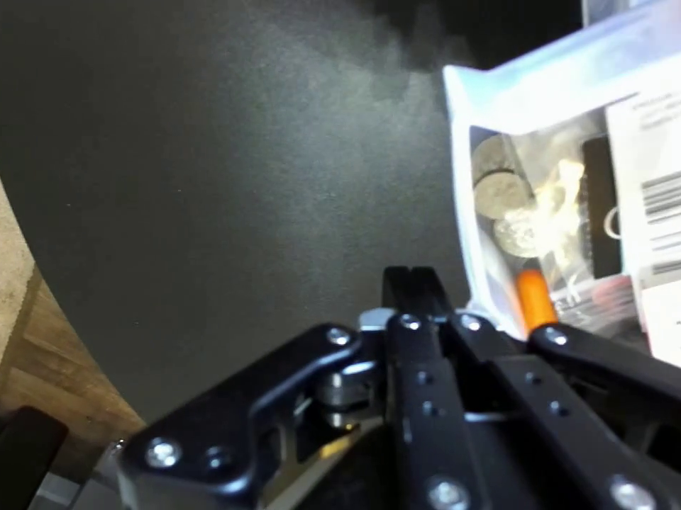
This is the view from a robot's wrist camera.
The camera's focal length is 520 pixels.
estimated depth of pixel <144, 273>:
357 mm
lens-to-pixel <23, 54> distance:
279 mm
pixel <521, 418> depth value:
93 mm
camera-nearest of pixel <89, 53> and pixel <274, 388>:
pixel <274, 388>
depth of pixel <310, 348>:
115 mm
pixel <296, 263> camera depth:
342 mm
